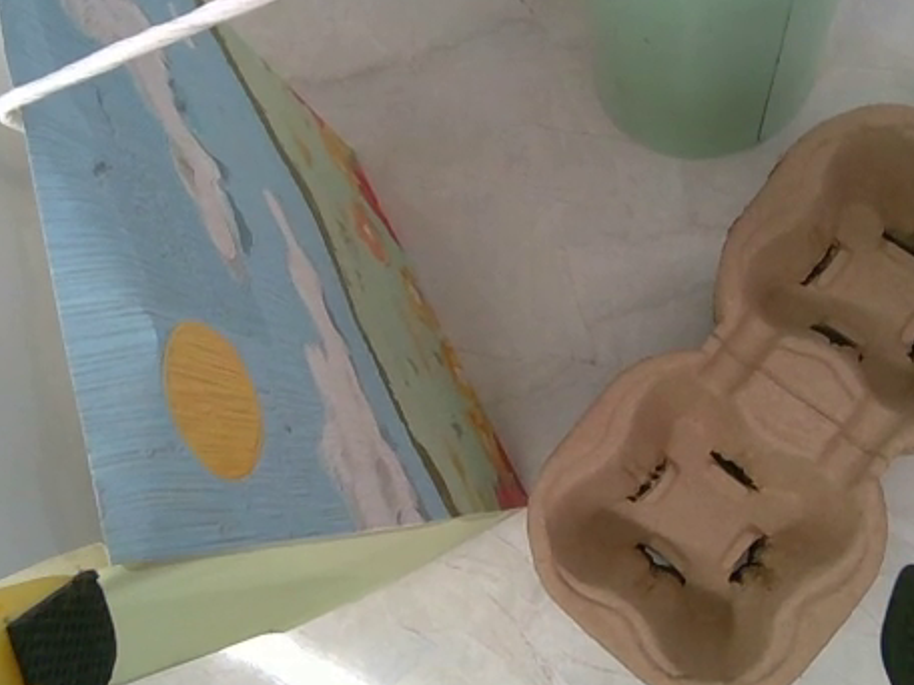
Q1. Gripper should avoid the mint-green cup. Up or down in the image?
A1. Down.

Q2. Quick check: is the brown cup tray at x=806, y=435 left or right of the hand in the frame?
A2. Right.

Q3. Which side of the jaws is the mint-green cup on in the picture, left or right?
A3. Right.

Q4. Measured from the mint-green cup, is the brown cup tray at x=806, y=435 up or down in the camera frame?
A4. Down.

